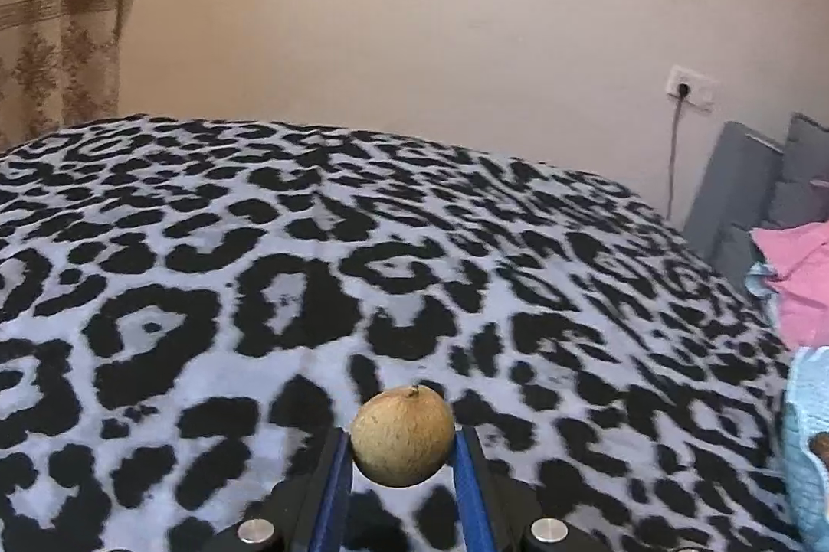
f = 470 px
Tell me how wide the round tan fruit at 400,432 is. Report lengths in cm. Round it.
Around 3 centimetres
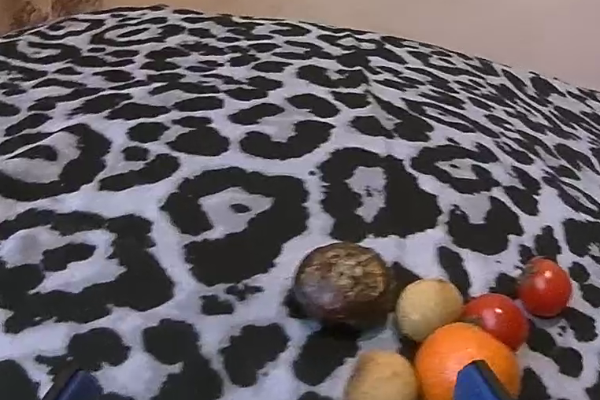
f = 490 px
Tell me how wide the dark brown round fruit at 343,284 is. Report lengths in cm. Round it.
Around 4 centimetres
